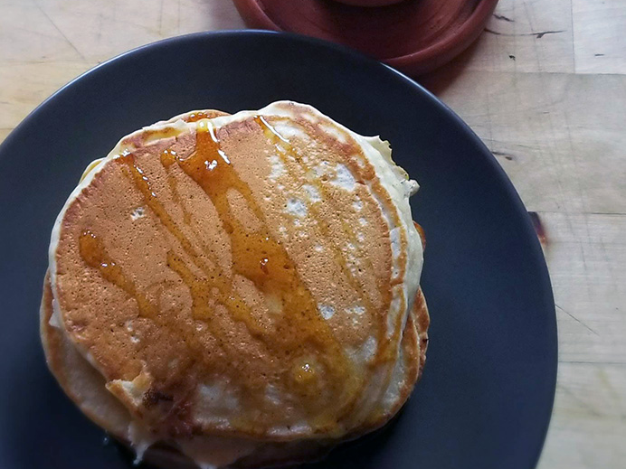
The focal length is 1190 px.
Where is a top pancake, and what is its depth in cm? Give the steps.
Pixel: (239, 272)
Edge pixels: (53, 272), (414, 276)
Apparent span = √((414 − 53)² + (276 − 272)²) = 361 px
Real span ≈ 13.8 cm
Depth = focal length × real span ÷ apparent span = 1190 × 13.8 ÷ 361 = 45.5 cm
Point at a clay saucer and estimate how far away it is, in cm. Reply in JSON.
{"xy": [354, 25], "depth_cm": 52.3}
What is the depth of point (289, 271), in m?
0.452
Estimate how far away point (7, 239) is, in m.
0.487
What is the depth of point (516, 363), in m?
0.486
